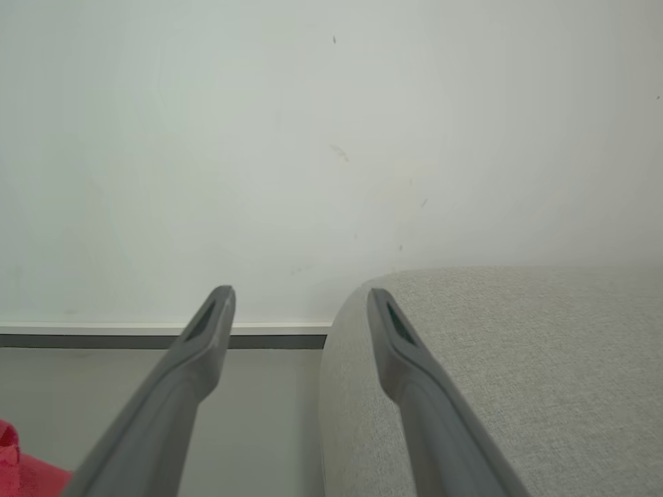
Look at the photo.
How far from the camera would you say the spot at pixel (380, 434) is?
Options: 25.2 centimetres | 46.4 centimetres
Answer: 25.2 centimetres
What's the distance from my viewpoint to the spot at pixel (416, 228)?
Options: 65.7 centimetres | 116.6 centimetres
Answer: 65.7 centimetres
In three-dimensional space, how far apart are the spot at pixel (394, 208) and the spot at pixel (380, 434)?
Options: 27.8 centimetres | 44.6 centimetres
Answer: 44.6 centimetres
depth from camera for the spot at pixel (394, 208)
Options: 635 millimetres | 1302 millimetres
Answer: 635 millimetres
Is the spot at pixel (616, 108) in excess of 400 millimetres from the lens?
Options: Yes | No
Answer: Yes
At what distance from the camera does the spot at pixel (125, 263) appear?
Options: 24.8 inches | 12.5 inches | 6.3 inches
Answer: 24.8 inches
